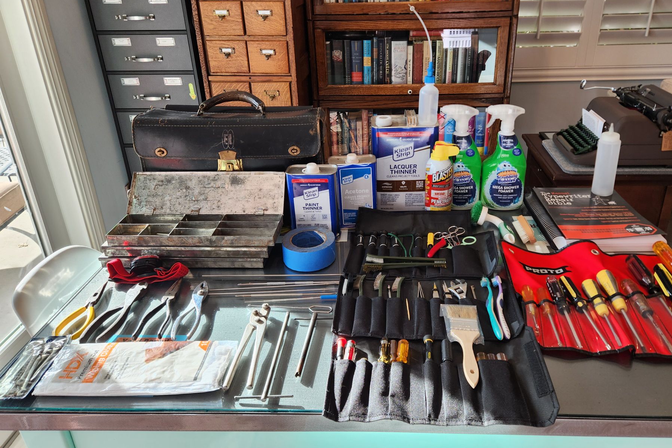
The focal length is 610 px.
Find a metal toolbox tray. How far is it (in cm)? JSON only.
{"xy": [200, 216], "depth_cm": 134.8}
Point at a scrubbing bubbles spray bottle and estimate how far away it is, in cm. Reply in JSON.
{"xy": [503, 162], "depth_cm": 142.8}
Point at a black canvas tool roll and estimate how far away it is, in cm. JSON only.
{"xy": [421, 374], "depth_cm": 100.6}
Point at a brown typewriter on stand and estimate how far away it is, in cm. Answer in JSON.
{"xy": [637, 127], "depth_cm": 188.4}
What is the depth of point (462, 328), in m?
1.06
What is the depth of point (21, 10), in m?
1.99
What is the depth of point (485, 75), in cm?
256.6
